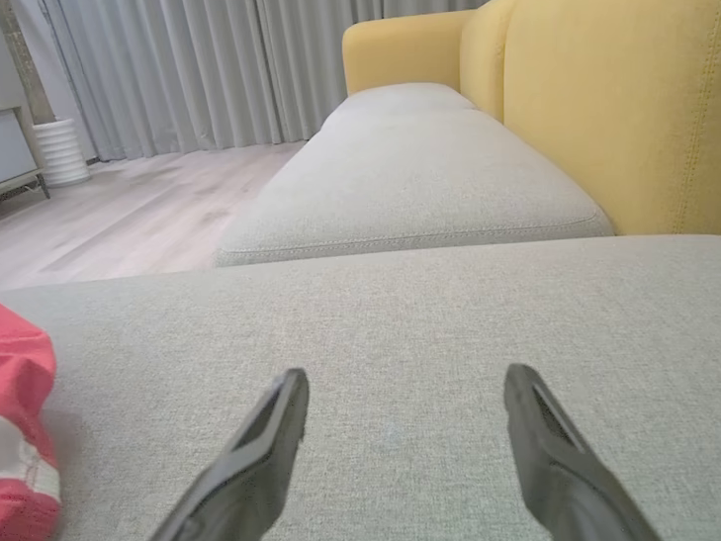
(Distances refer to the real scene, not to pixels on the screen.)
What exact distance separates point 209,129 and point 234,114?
0.765 feet

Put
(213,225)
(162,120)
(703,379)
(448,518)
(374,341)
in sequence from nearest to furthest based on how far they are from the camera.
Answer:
(448,518)
(703,379)
(374,341)
(213,225)
(162,120)

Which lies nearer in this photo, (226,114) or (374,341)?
(374,341)

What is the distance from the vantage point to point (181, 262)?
1.683 meters

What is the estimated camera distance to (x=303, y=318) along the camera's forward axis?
13.39 inches

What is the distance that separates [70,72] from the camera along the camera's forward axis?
379.4 cm

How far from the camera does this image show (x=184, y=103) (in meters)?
3.820

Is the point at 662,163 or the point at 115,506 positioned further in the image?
the point at 662,163

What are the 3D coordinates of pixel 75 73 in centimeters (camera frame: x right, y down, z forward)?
(-201.5, -138.1, 379.8)

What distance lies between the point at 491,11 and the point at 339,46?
78.29 inches

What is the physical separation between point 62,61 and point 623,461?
4468 millimetres

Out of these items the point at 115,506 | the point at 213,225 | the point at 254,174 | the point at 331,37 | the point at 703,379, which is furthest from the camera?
the point at 331,37

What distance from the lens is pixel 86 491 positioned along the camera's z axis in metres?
0.222

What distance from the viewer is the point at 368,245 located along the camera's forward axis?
2.082ft

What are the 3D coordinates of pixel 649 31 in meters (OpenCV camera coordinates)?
(0.341, -0.282, 0.585)

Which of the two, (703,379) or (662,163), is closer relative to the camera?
(703,379)

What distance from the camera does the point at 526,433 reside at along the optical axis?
0.272 ft

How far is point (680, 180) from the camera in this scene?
546 mm

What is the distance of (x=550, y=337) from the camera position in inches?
11.23

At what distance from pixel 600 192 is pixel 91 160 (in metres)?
4.148

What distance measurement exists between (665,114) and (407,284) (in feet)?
1.331

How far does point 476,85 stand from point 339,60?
76.15 inches

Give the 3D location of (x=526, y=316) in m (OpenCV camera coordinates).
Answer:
(0.109, 0.030, 0.311)
